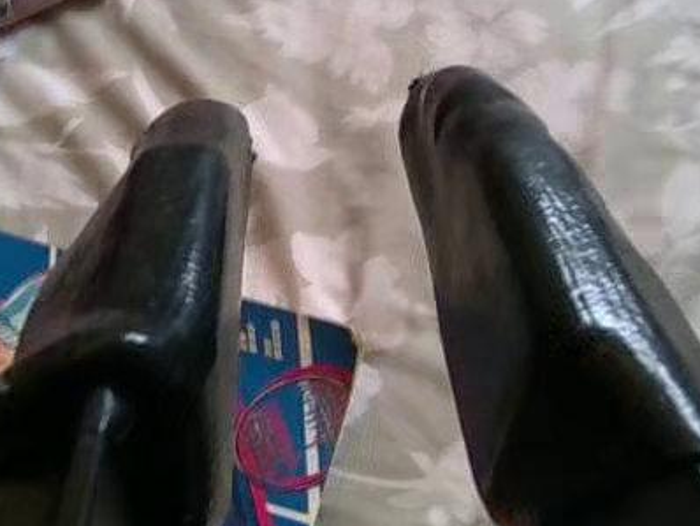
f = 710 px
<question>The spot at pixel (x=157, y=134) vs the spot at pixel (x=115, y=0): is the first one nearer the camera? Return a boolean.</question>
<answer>true</answer>
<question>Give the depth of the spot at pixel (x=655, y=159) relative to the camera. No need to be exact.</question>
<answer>38 cm.</answer>
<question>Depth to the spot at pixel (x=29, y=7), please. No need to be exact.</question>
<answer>The camera is 39 cm from the spot at pixel (x=29, y=7).</answer>
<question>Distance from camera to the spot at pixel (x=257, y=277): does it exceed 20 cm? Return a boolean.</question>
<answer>true</answer>
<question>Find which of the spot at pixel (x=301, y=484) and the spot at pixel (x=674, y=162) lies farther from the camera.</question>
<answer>It's the spot at pixel (x=674, y=162).</answer>
